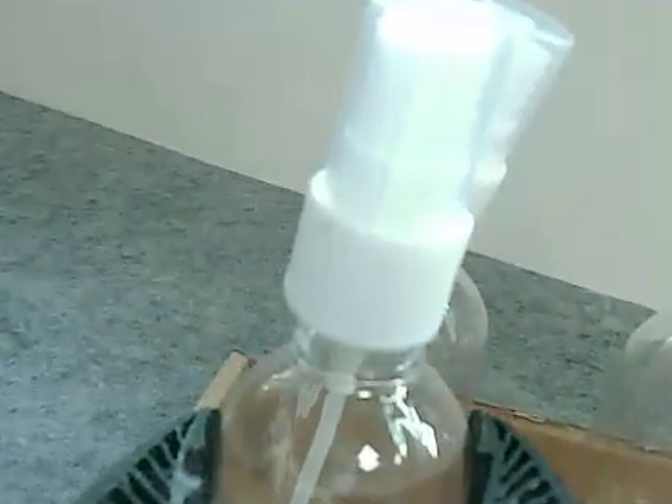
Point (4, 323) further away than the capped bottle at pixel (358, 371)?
Yes.
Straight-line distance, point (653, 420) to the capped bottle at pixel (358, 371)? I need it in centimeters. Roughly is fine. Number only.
8
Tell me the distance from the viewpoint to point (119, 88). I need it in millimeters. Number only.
462
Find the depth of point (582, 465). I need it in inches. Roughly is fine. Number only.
8
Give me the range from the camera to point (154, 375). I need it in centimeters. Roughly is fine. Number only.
26
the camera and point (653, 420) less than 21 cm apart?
Yes.
